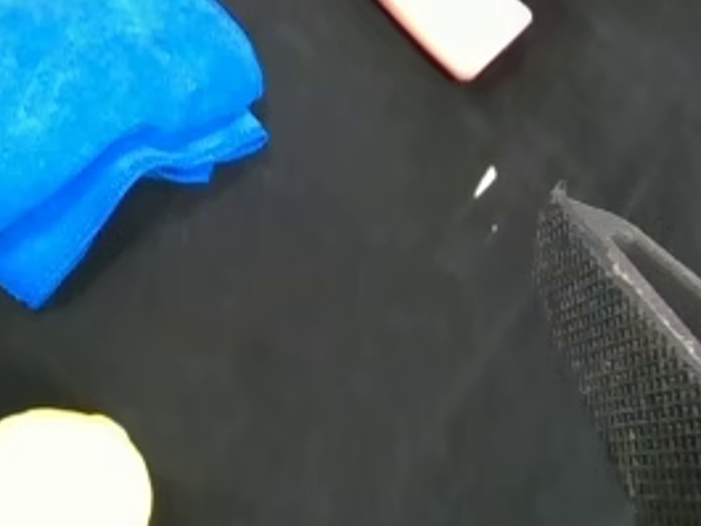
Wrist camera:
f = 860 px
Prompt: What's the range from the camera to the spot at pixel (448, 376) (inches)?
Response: ~14.3 inches

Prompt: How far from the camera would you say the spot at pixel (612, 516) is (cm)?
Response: ~37.1 centimetres

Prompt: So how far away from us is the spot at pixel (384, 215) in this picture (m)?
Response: ~0.384 metres

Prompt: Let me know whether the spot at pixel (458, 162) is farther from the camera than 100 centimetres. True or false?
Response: False

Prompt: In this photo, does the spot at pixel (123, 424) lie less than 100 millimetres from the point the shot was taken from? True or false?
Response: False

